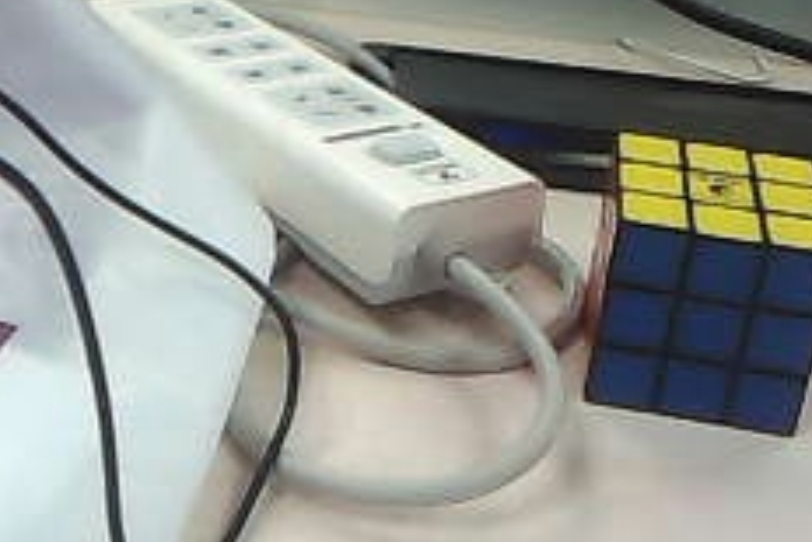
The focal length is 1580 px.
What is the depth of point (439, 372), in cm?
44.5
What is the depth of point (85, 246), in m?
0.416
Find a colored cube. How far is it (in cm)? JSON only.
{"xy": [715, 284], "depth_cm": 41.7}
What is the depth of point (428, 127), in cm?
49.3
